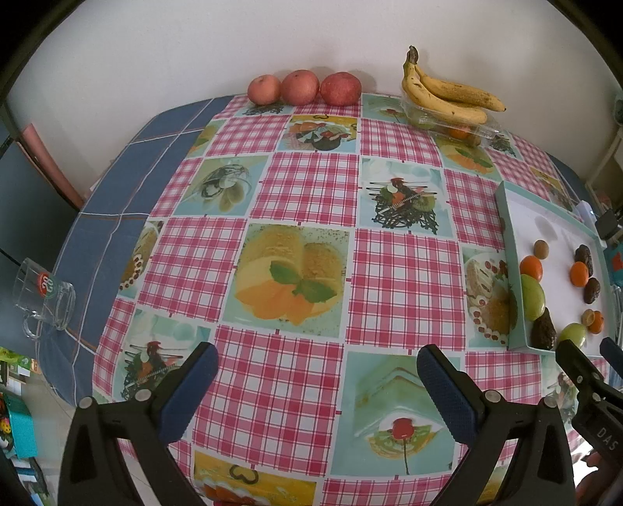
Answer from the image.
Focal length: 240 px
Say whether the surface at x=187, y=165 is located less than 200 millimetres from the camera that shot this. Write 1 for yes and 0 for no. 0
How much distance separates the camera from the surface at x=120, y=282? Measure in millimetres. 239 millimetres.
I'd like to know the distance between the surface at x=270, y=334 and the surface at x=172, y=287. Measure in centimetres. 12.9 centimetres.
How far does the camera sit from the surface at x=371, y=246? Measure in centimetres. 24.2 centimetres.
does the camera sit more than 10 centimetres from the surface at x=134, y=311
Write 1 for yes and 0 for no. 1
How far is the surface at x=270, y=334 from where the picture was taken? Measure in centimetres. 20.9 centimetres.
